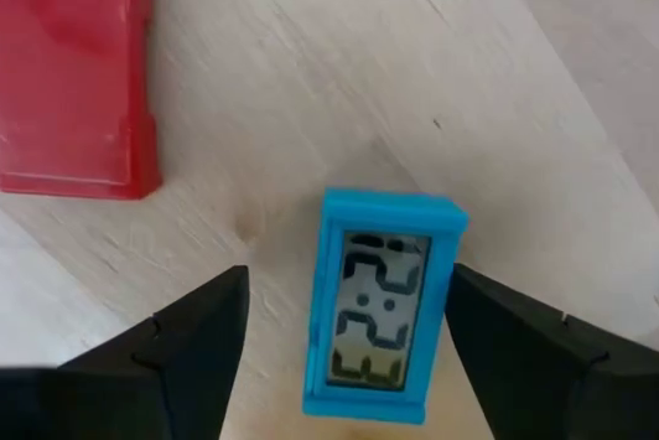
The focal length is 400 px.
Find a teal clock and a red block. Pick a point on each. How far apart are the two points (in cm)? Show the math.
Teal clock: pixel (377, 303), depth ≈ 10.6 cm
Red block: pixel (72, 94), depth ≈ 8.8 cm
Gap in the image plane ≈ 8.6 cm
Depth gap = 10.6 − 8.8 = 1.8 cm
Straight-line distance = √(gap in the image plane² + depth gap²) = √(8.6² + 1.8²) = 8.8 cm
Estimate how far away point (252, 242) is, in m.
0.114
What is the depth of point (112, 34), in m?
0.085
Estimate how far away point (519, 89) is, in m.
0.101
